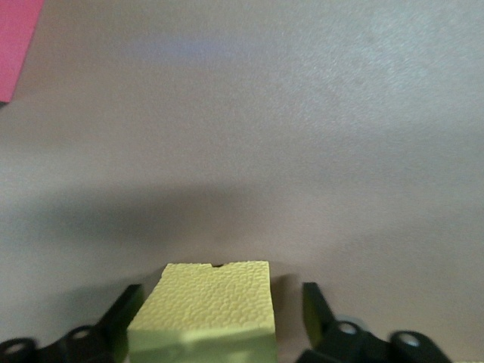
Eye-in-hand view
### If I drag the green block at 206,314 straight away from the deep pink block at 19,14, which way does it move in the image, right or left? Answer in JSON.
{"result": "right"}

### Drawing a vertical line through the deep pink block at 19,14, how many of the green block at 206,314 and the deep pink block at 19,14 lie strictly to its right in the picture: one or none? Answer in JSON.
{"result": "one"}

